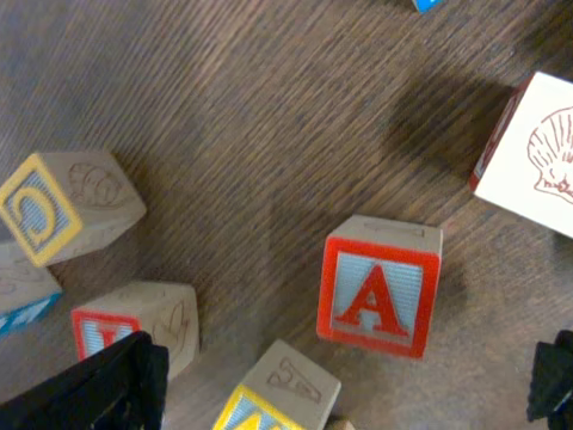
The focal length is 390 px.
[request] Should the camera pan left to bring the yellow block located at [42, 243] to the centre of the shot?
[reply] yes
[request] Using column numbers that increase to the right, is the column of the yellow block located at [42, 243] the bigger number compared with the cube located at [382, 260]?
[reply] no
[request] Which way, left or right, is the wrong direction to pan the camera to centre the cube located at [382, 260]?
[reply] left
